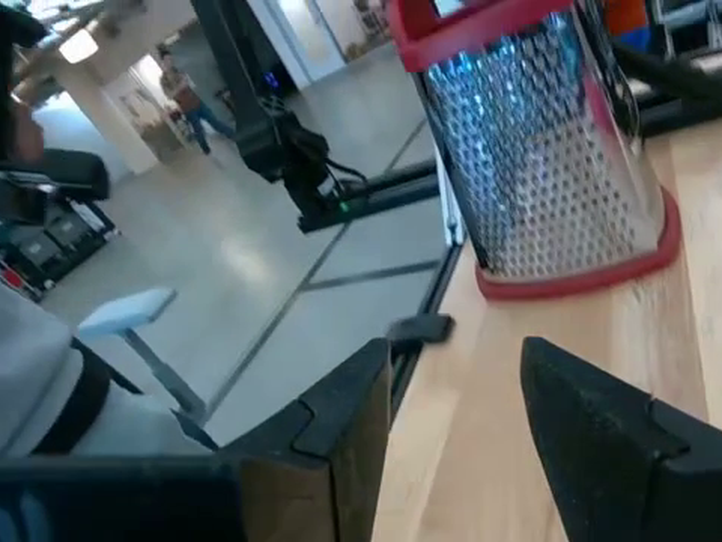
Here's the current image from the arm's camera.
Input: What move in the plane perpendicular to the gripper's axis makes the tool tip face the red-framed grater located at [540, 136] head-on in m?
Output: right by 0.072, up by 0.029
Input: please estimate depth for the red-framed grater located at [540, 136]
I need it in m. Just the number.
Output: 0.302
